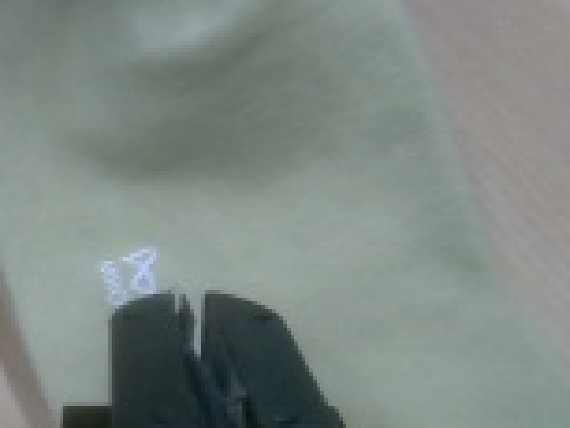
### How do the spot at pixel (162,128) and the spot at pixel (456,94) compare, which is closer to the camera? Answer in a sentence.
It's the spot at pixel (162,128).

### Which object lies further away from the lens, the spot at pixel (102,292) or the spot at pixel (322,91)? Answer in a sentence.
The spot at pixel (322,91) is deeper.

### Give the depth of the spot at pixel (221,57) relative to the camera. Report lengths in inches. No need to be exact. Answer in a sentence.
The depth is 6 inches.

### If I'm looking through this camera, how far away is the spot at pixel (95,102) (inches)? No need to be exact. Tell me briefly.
Roughly 5 inches.

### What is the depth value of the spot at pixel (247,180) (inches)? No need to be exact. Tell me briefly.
6 inches.

